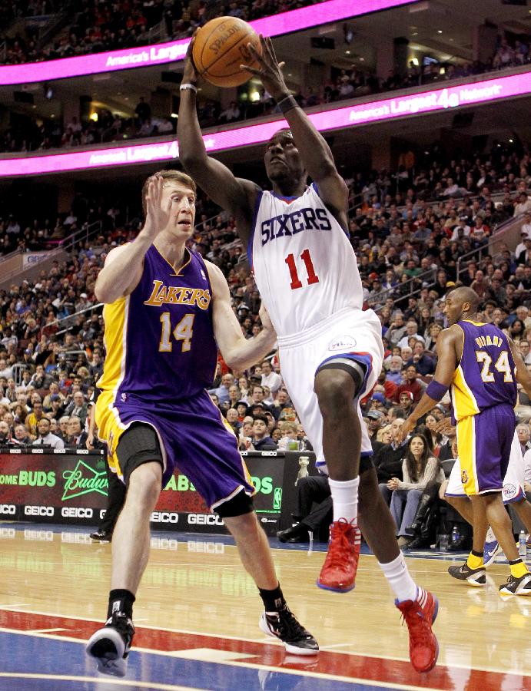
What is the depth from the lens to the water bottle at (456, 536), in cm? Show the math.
Opposite edges: (456, 525), (455, 547)
Actual size across the line of sight ~ 23.7 cm
Size in pixels = sqrt((456 - 455)**2 + (547 - 525)**2) = 22 px
Focal length ~ 950 px
Depth = focal length * actual size / size in pixels = 950 * 23.7 / 22 = 1023.4 cm
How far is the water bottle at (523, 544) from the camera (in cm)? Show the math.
Opposite edges: (523, 530), (523, 558)
Actual size across the line of sight ~ 29.6 cm
Size in pixels = 558 - 530 = 28 px
Depth = focal length * actual size / size in pixels = 950 * 29.6 / 28 = 1004.3 cm
